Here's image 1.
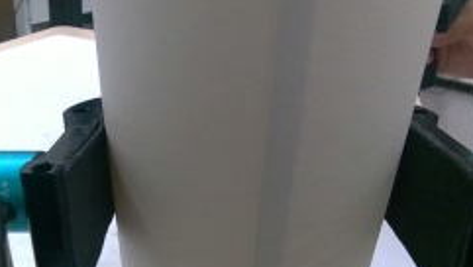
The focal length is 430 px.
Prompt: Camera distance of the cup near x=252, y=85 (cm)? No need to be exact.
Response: About 6 centimetres

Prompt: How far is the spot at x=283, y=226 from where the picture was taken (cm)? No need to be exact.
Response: About 7 centimetres

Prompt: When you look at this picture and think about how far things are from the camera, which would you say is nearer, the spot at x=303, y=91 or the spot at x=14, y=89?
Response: The spot at x=303, y=91

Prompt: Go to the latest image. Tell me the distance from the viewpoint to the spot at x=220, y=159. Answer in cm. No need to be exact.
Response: About 7 centimetres

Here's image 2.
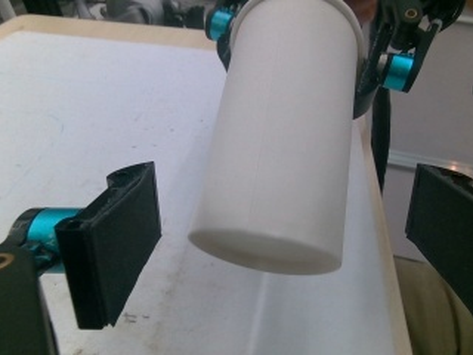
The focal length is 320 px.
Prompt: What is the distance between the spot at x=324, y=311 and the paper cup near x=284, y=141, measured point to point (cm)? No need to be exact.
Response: About 14 centimetres

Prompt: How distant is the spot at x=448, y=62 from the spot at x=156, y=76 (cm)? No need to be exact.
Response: About 222 centimetres

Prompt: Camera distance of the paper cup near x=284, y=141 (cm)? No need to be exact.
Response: About 11 centimetres

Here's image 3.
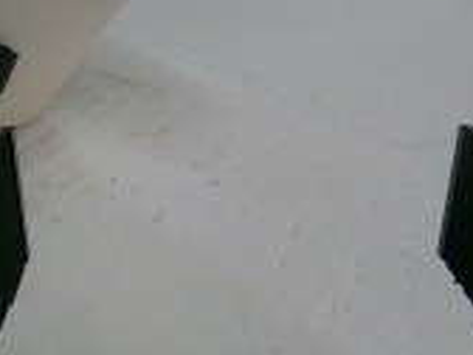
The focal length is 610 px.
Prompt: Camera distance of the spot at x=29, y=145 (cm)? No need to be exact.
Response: About 28 centimetres

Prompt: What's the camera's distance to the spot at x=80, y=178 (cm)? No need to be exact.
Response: About 27 centimetres

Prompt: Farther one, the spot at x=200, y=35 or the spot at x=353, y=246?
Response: The spot at x=200, y=35

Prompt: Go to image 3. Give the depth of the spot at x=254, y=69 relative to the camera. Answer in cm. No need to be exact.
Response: About 34 centimetres

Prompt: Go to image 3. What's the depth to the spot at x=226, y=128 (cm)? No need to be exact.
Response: About 30 centimetres

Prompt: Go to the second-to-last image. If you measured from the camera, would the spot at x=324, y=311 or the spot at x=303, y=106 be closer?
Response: The spot at x=303, y=106

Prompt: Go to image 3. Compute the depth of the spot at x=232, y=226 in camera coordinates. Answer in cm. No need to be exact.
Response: About 25 centimetres

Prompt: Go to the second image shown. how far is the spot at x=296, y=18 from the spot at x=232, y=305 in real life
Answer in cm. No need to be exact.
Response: About 17 centimetres

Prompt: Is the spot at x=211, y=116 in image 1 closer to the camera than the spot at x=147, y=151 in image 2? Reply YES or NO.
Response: YES

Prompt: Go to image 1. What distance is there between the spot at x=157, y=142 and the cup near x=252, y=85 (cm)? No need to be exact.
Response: About 2 centimetres

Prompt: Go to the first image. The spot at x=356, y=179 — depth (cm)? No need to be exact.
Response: About 8 centimetres

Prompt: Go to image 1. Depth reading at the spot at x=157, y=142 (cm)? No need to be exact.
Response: About 7 centimetres

